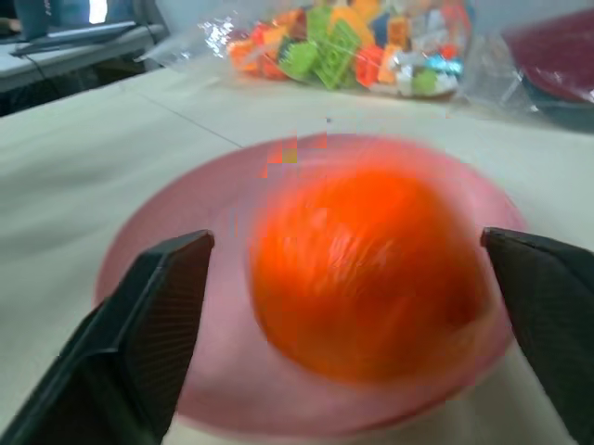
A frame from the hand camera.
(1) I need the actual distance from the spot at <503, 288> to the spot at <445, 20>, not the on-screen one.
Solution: approx. 35.2 cm
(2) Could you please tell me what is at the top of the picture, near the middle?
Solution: It is a clear plastic bag full of colourful plastic pieces.
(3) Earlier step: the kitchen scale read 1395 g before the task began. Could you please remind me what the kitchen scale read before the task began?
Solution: It read 1395 g.
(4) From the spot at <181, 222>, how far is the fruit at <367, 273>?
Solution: approx. 15.0 cm
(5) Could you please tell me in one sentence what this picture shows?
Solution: A blurry, rounded orange object rests on a pink dish between two dark gripper fingers, with a bag of colourful pieces behind it.
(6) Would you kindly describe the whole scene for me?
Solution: A pink dish holding a rounded, bright orange object sits on a pale tabletop, with dark gripper fingers on either side. Behind it is a clear bag of orange, green, blue and white plastic pieces, and dark red and dark teal items are partly visible at the upper right. The orange object looks blurry.
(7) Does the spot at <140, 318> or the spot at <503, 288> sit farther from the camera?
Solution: the spot at <503, 288>
